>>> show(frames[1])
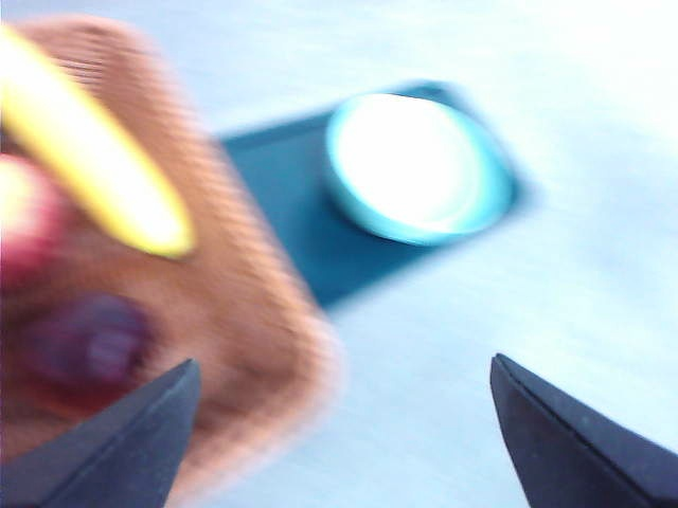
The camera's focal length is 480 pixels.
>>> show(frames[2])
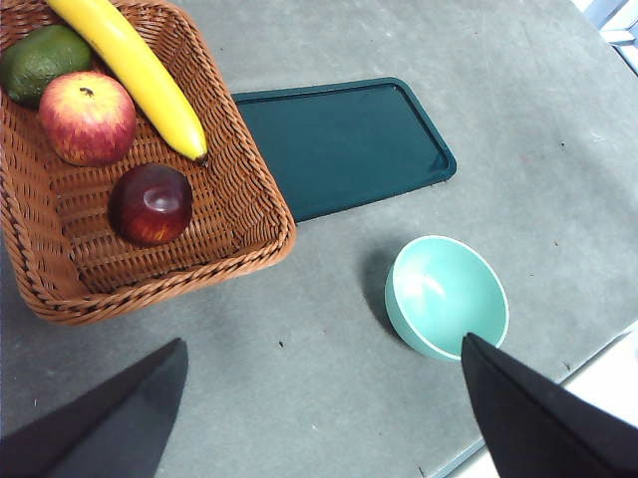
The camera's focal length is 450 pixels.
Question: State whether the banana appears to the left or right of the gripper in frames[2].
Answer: left

